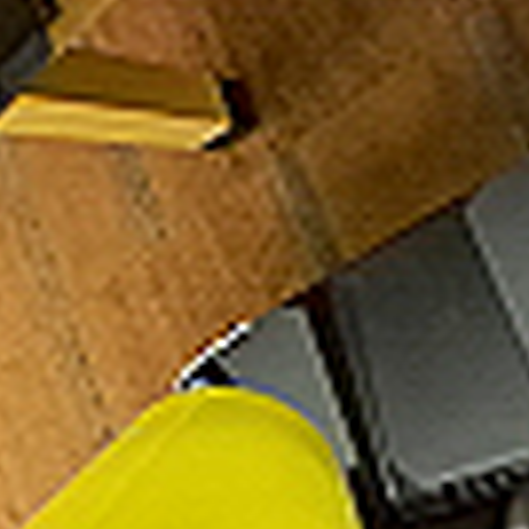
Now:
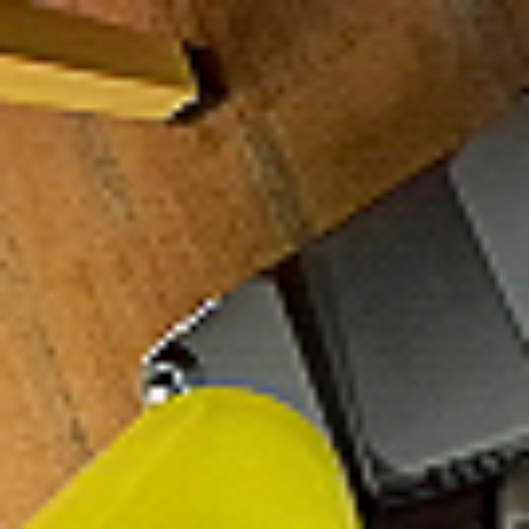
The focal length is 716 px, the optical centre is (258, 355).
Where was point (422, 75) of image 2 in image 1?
[442, 111]
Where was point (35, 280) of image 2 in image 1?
[71, 292]
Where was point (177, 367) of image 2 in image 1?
[210, 382]
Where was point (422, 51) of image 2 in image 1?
[444, 88]
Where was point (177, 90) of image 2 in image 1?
[209, 122]
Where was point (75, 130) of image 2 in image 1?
[111, 153]
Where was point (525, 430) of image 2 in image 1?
out of view
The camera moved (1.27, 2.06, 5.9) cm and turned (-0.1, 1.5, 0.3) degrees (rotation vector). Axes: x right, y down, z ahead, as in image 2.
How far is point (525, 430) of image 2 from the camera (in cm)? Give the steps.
Match in image 1: out of view, so can't triangulate
Estimated depth ≈ 54.7 cm
